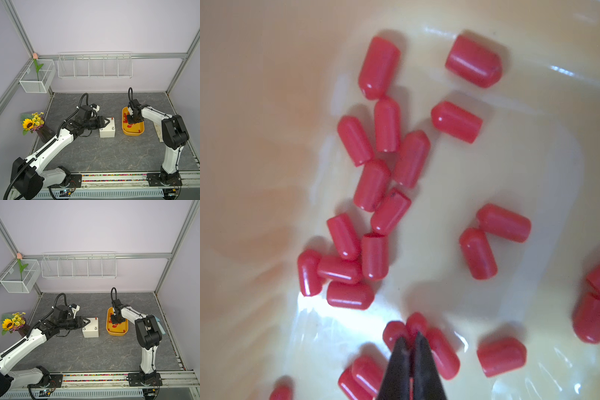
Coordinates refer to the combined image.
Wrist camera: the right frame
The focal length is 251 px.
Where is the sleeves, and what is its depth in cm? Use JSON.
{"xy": [373, 179], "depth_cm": 9.7}
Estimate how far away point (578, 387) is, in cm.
11.1
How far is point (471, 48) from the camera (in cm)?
8.7
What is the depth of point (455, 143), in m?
0.097
